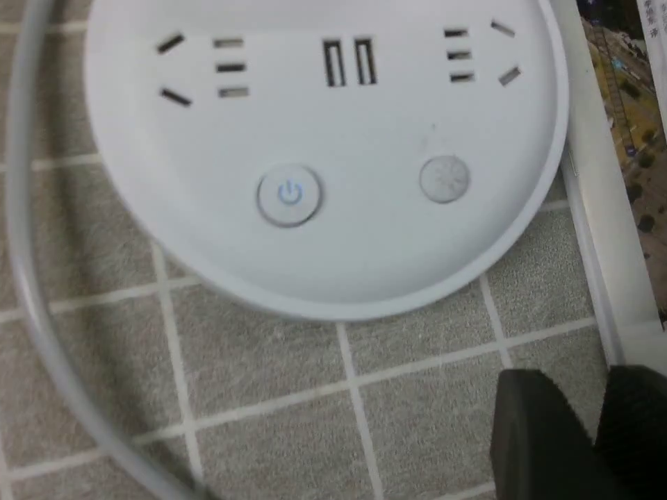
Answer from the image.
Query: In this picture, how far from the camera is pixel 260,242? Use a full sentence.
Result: Along the camera's viewing axis, pixel 260,242 is 159 mm out.
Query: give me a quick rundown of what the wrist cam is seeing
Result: A round white power strip with sockets, two USB ports and two round buttons sits on a grey checked surface with pale grid lines. A thick grey cable curves down the left side, and part of a printed item with a pale border is at the right edge. Black gripper fingers poke in at the bottom right.
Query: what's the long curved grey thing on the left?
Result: a cable
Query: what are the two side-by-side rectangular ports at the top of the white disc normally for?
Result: They're USB ports, normally used for charging or powering devices.
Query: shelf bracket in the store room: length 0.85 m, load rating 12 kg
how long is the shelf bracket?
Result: 0.85 m
